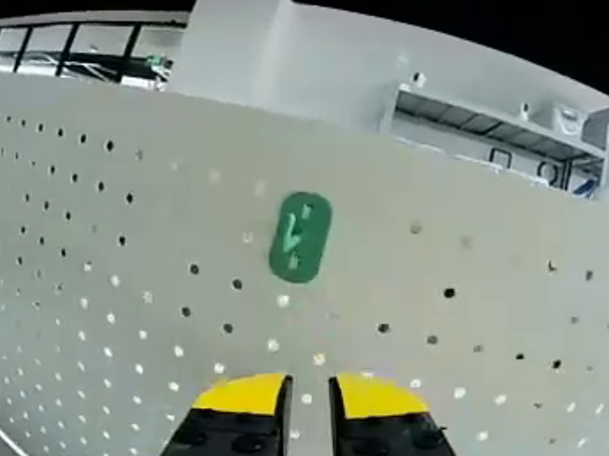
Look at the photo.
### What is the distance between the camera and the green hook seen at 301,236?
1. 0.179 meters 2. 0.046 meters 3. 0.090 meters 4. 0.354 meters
1.

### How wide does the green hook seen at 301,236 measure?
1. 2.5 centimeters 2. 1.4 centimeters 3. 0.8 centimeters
1.

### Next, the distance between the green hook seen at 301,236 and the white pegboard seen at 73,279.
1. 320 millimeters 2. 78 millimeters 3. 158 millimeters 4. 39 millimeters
3.

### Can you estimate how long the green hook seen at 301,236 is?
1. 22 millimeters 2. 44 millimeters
2.

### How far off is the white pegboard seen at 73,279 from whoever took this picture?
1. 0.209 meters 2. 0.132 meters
1.

